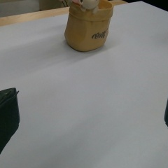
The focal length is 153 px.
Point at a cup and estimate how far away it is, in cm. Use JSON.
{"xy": [88, 26], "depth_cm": 25.5}
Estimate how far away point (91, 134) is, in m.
0.173
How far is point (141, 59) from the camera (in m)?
0.294
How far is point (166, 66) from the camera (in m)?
0.285
